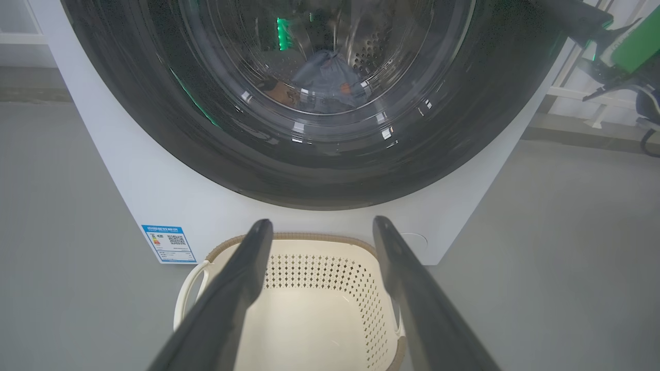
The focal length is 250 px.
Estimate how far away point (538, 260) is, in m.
0.578
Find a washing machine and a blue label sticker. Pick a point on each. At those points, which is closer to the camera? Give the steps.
Washing machine: at (207, 76), depth ≈ 27.3 cm
Blue label sticker: at (166, 237), depth ≈ 42.3 cm
Depths: 27.3 < 42.3
Closer to the camera: washing machine
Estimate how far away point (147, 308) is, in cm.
42.1
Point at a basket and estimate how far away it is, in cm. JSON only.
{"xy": [319, 326], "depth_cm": 43.4}
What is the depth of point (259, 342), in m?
0.404
